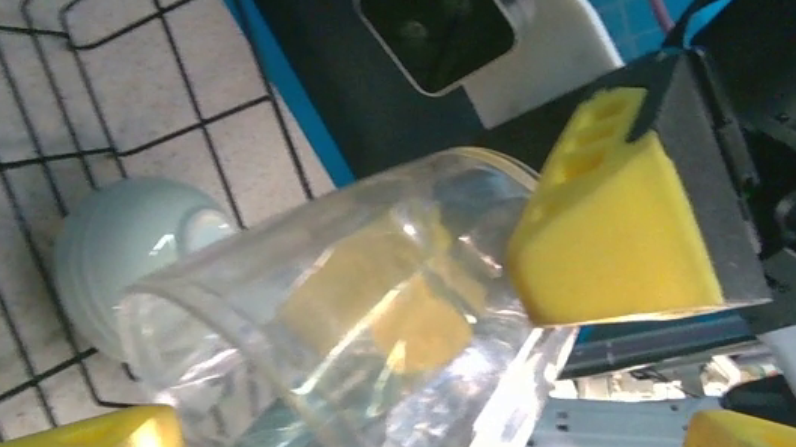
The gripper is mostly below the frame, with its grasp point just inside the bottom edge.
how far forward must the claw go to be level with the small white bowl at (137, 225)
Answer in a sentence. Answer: Along the gripper's pointing direction, the small white bowl at (137, 225) lies ahead of the fingertips by 20.9 cm.
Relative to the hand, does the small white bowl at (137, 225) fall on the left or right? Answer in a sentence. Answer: To grasp the small white bowl at (137, 225), the jaws have to slide left.
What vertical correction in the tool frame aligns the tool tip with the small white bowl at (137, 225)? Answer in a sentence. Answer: The up/down move of the end effector in its own frame that lines it up with the small white bowl at (137, 225) is 6.9 cm down.
